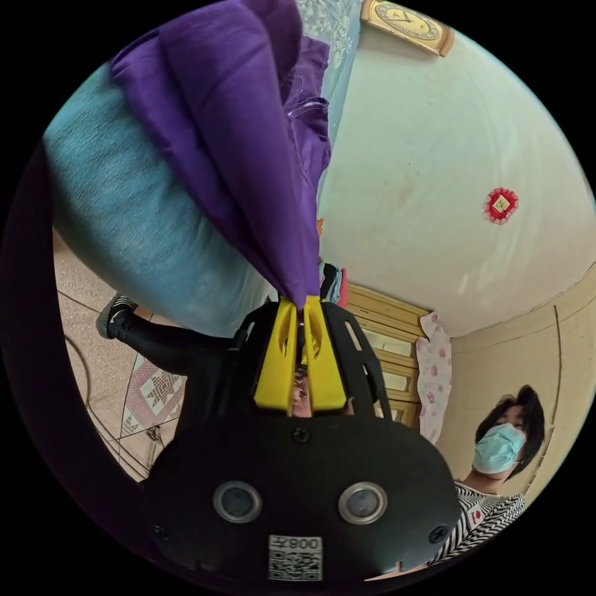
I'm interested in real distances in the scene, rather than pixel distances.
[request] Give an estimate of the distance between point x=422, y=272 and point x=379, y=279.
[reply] 0.61 meters
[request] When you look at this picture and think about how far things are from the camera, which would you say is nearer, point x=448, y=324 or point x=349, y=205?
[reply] point x=349, y=205
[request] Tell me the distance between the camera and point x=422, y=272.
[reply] 1.82 meters
